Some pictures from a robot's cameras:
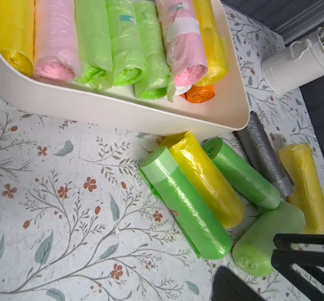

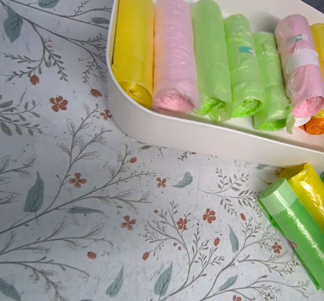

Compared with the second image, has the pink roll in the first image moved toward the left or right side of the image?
left

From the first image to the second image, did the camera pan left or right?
left

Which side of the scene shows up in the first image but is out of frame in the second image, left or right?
right

